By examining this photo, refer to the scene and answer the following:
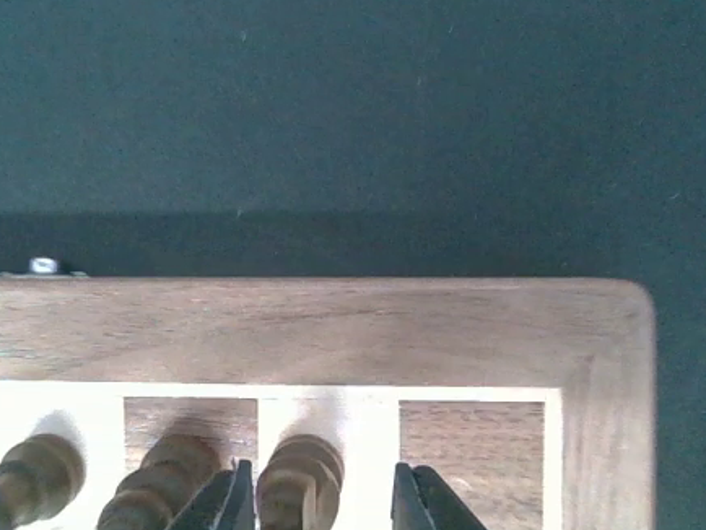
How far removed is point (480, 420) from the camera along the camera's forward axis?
5.38 inches

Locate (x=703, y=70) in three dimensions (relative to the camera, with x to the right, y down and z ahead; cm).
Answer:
(8.5, -4.7, 16.1)

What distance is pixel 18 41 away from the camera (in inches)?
6.40

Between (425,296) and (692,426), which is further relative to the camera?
(692,426)

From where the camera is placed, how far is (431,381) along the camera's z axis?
137 mm

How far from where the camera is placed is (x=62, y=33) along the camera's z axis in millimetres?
162

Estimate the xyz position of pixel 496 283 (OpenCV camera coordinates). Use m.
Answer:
(0.030, 0.004, 0.138)

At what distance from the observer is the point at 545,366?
5.38 inches

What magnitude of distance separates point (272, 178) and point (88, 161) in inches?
1.92

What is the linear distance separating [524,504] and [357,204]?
79 millimetres

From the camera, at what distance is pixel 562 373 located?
13.7 centimetres

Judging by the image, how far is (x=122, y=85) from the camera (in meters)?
0.162

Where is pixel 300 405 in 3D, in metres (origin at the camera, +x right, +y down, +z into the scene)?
(-0.012, 0.030, 0.137)

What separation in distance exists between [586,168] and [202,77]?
0.099 metres

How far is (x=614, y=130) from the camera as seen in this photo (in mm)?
161

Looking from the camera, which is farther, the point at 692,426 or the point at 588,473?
the point at 692,426

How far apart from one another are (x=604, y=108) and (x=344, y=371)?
9.2 centimetres

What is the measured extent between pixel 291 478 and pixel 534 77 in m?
0.113

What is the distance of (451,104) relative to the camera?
0.530 feet

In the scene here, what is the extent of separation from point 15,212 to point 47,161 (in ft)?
0.053

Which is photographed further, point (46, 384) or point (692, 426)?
point (692, 426)
